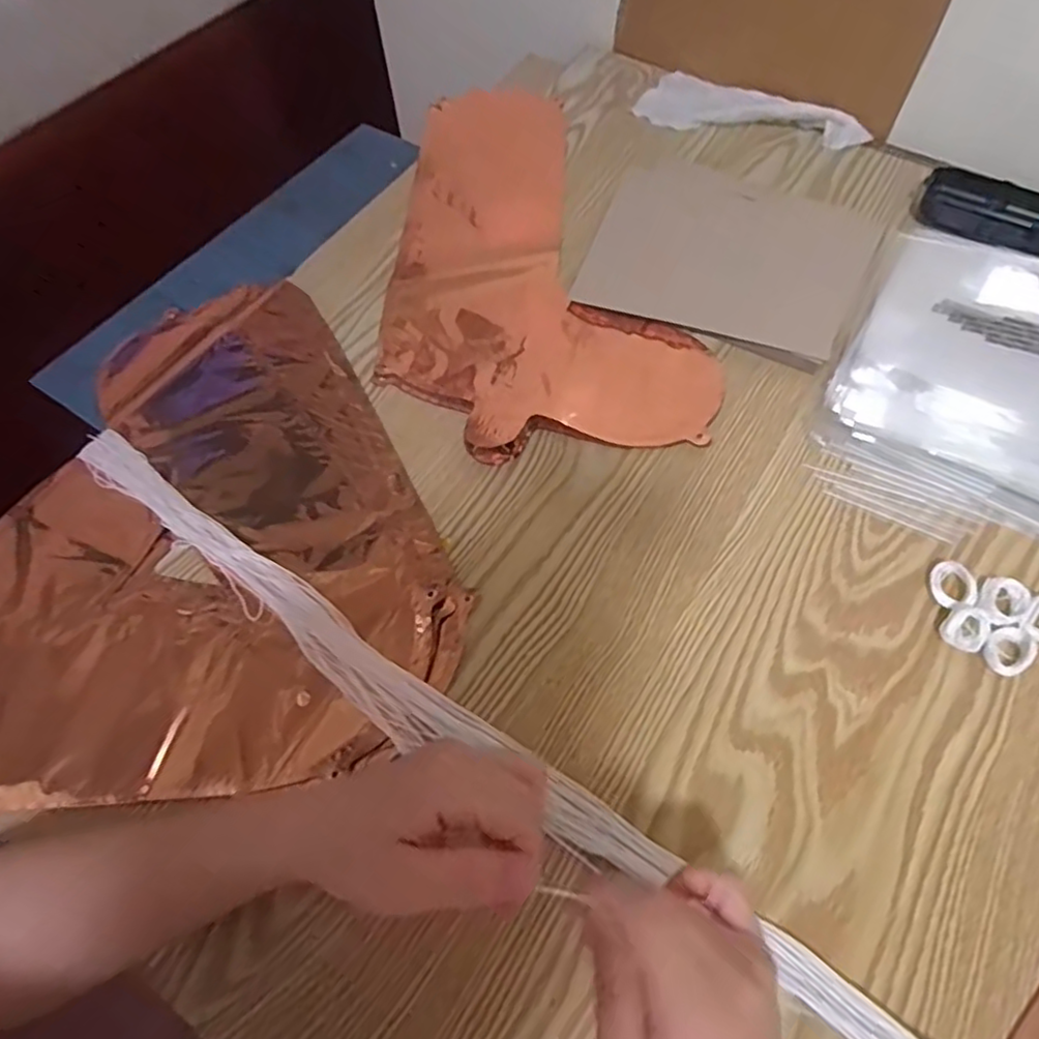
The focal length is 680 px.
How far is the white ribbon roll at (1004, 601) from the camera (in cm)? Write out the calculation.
Endpoints: (978, 600), (1031, 600)
True span: about 3.0 cm
Span in pixels = 1031 - 978 = 53 px
Depth = focal length * true span / span in pixels = 680 * 3.0 / 53 = 38.5 cm
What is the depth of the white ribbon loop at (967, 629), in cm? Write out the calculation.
Endpoints: (938, 629), (990, 629)
True span: about 2.9 cm
Span in pixels = 990 - 938 = 52 px
Depth = focal length * true span / span in pixels = 680 * 2.9 / 52 = 37.9 cm
